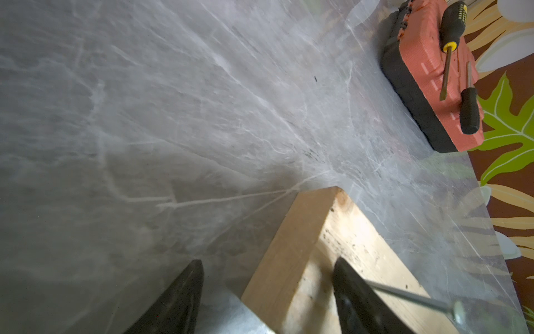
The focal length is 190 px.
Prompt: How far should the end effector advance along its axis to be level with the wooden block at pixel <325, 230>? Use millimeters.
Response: Approx. 13 millimeters.

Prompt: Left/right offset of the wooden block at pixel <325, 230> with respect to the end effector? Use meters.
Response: Something like 0.032 meters right.

